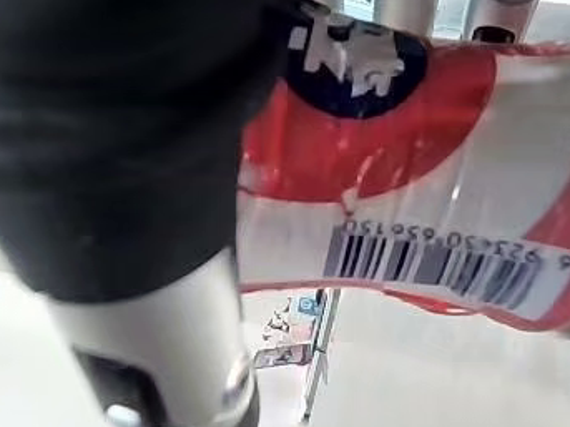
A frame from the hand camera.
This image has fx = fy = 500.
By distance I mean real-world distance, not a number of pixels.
(1) Can you estimate how far the spot at pixel (228, 382) is from the spot at pixel (449, 226)? Roughly is fine.
Solution: ~51 millimeters
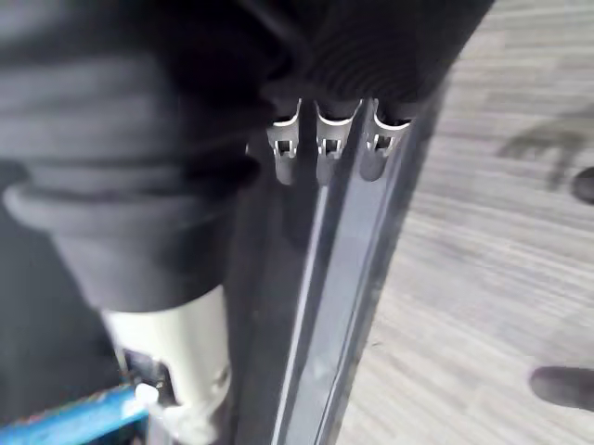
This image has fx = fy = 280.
(2) Can you estimate how far the spot at pixel (471, 217) is from the spot at pixel (169, 220)? Roughly is fine.
Solution: ~618 millimeters
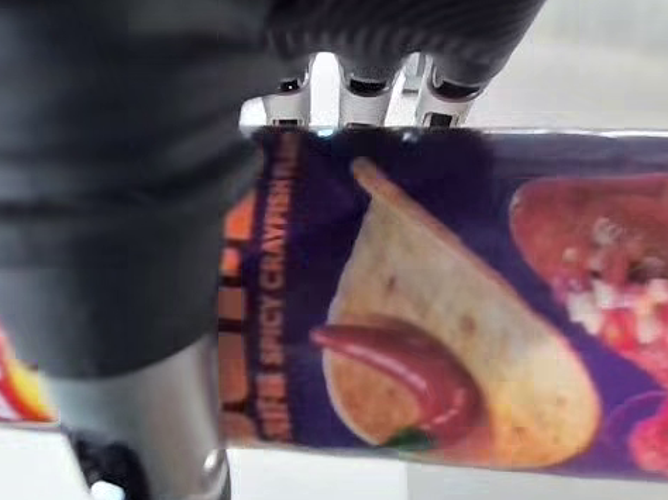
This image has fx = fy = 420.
(3) Can you estimate how far the spot at pixel (619, 461) is from the spot at pixel (392, 182)? Roughly is fine.
Solution: ~67 millimeters
